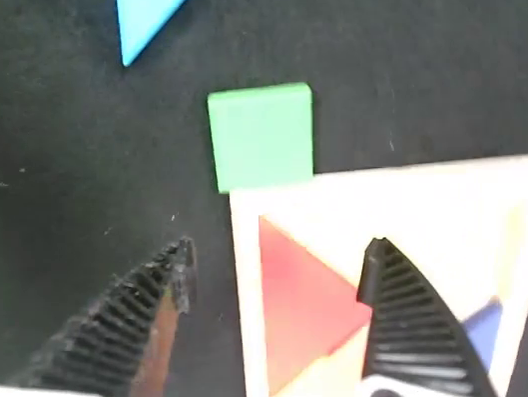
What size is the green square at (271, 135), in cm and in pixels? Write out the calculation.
Real size ≈ 3.8 cm
Endpoints: (211, 143), (312, 131)
Apparent size = √((312 − 211)² + (143 − 131)²) = 102 px
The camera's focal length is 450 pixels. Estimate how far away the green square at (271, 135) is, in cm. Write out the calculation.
Depth = focal length × real size ÷ apparent size = 450 × 3.8 ÷ 102 = 16.8 cm
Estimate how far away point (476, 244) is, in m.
0.196
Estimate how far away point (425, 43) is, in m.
0.165
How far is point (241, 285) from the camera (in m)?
0.204
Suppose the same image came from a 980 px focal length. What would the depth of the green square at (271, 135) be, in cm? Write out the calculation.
Depth = focal length × real size ÷ apparent size = 980 × 3.8 ÷ 102 = 36.5 cm
